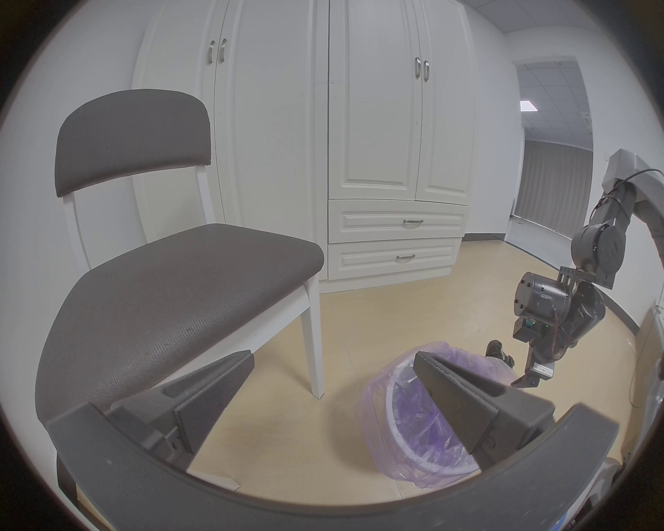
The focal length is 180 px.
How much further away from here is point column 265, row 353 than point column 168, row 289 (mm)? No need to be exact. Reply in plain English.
by 417 mm

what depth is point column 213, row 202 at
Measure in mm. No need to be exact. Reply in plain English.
Maybe 574 mm.

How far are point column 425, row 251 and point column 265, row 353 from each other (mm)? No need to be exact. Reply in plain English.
Just about 883 mm.

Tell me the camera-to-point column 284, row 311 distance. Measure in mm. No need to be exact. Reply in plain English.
Close to 226 mm.

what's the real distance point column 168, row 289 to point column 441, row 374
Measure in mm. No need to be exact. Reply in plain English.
My estimate is 233 mm.

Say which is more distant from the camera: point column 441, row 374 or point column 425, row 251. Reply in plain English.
It would be point column 425, row 251.

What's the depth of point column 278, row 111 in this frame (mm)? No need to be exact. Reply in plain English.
Close to 477 mm.

